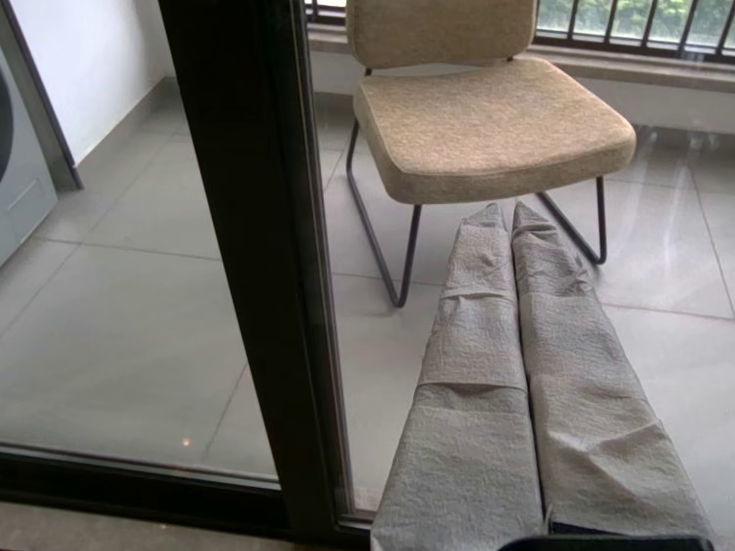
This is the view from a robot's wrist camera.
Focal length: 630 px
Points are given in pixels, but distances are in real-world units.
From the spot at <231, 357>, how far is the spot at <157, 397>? 0.182 metres.
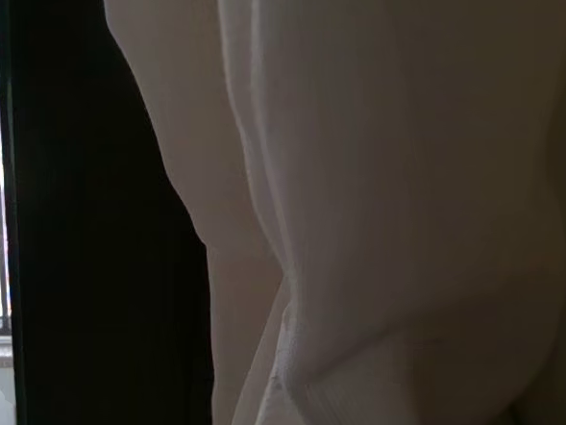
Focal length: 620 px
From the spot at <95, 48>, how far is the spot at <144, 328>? 0.150 metres.
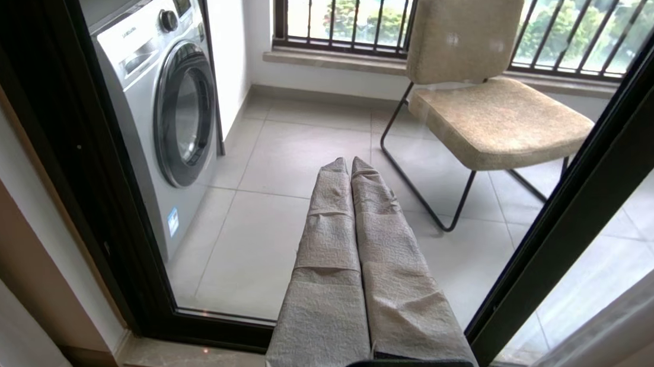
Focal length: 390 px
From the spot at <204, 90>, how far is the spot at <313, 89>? 0.953 metres.
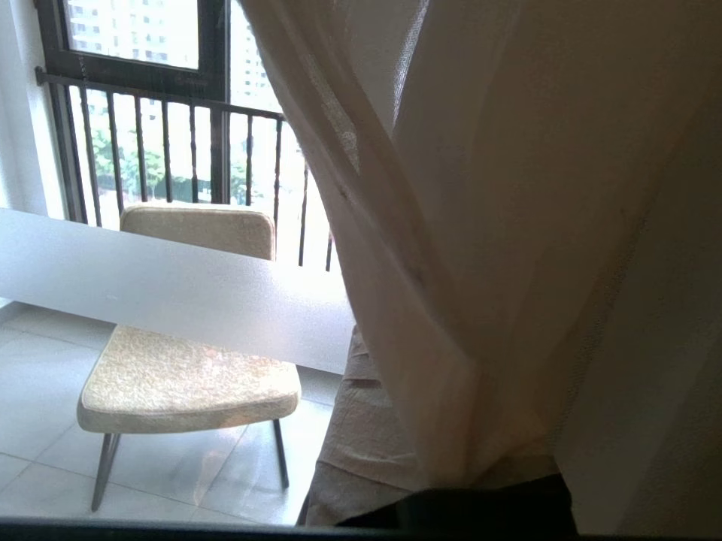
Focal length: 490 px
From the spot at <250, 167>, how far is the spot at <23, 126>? 0.992 metres.
